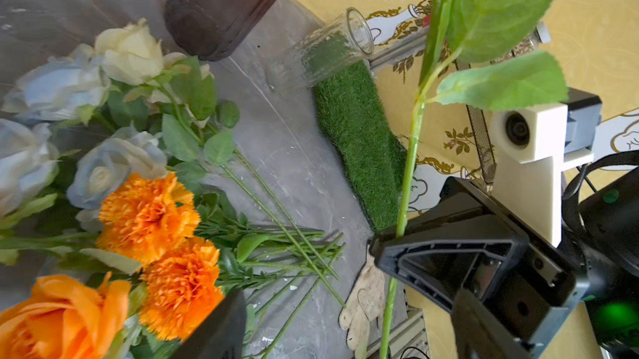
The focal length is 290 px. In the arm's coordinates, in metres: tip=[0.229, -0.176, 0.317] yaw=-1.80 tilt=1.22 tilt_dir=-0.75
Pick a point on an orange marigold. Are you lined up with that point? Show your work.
Orange marigold: pixel (180, 277)
Where the gripper would land if it went straight down: (123, 304)
Error right in the image ~ 0.038 m
Error up in the image ~ 0.017 m
Image right, in the arm's axes = (cos(yaw), sin(yaw)) = (cos(-1.80), sin(-1.80)) = (-0.227, -0.974)
Image up, in the arm's axes = (-sin(yaw), cos(yaw)) = (0.974, -0.227)
Move = error right * image right + error up * image up = 0.038 * (-0.227, -0.974) + 0.017 * (0.974, -0.227) = (0.008, -0.041) m
New position = tip + move = (0.229, -0.176) + (0.008, -0.041) = (0.237, -0.217) m
Length of the move = sqrt(0.008**2 + (-0.041)**2) = 0.042 m
Lined up (within 0.02 m)? 0.042 >= 0.02, so no
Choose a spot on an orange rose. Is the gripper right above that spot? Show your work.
Orange rose: pixel (42, 344)
Where the gripper would land if it went straight down: (123, 304)
Error right in the image ~ -0.030 m
Error up in the image ~ -0.019 m
Image right, in the arm's axes = (cos(yaw), sin(yaw)) = (cos(-1.80), sin(-1.80)) = (-0.227, -0.974)
Image up, in the arm's axes = (-sin(yaw), cos(yaw)) = (0.974, -0.227)
Move = error right * image right + error up * image up = -0.030 * (-0.227, -0.974) + (-0.019) * (0.974, -0.227) = (-0.012, 0.034) m
New position = tip + move = (0.229, -0.176) + (-0.012, 0.034) = (0.217, -0.142) m
Length of the move = sqrt((-0.012)**2 + 0.034**2) = 0.036 m
Lined up (within 0.02 m)? 0.036 >= 0.02, so no
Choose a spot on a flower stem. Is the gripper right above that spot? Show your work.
Flower stem: pixel (278, 200)
Where the gripper would land if it went straight down: (123, 304)
Error right in the image ~ 0.219 m
Error up in the image ~ 0.139 m
Image right, in the arm's axes = (cos(yaw), sin(yaw)) = (cos(-1.80), sin(-1.80)) = (-0.227, -0.974)
Image up, in the arm's axes = (-sin(yaw), cos(yaw)) = (0.974, -0.227)
Move = error right * image right + error up * image up = 0.219 * (-0.227, -0.974) + 0.139 * (0.974, -0.227) = (0.086, -0.245) m
New position = tip + move = (0.229, -0.176) + (0.086, -0.245) = (0.315, -0.421) m
Length of the move = sqrt(0.086**2 + (-0.245)**2) = 0.260 m
Lined up (within 0.02 m)? 0.260 >= 0.02, so no
